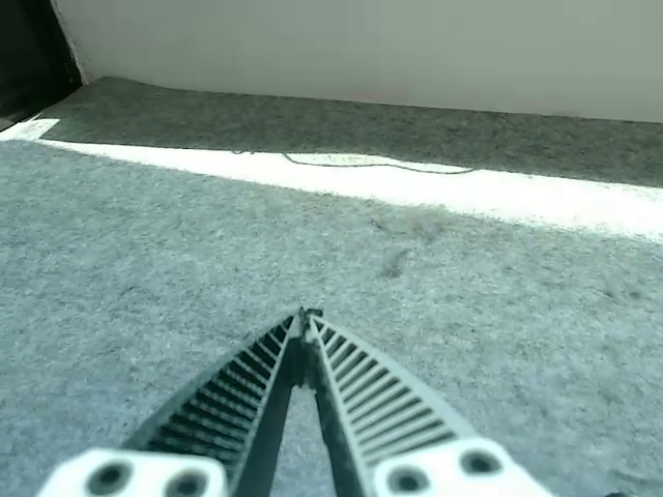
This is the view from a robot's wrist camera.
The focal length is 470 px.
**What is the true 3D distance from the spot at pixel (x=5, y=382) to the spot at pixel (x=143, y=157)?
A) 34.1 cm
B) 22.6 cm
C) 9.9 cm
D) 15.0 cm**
B)

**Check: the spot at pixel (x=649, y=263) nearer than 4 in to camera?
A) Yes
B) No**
B)

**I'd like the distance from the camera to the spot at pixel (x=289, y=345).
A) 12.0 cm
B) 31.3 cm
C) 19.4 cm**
A)

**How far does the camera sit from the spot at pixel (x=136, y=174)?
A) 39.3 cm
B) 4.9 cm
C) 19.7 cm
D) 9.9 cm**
A)

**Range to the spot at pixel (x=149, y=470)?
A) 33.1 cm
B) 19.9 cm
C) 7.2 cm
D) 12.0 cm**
C)

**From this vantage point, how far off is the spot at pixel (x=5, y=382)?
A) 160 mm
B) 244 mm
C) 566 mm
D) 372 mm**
B)

